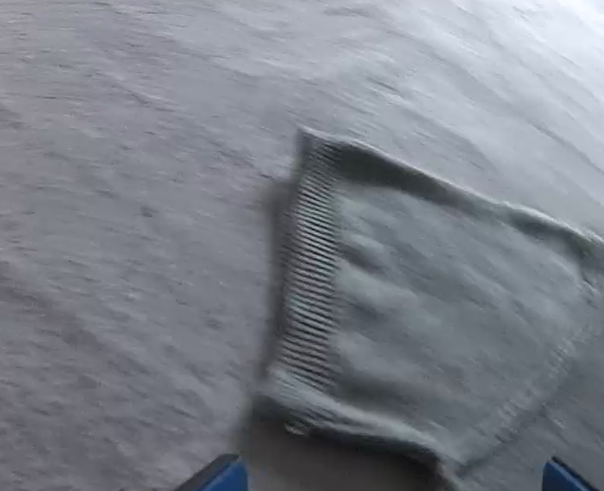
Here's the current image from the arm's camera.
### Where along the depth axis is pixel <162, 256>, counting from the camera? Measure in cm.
20.9 cm.

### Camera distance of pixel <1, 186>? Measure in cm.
20.4 cm.

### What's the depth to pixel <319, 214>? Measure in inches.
9.9 in.

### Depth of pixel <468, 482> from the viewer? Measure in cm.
18.7 cm.

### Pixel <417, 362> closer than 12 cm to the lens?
No.

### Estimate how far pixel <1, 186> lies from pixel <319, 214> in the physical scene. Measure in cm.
13.3 cm.

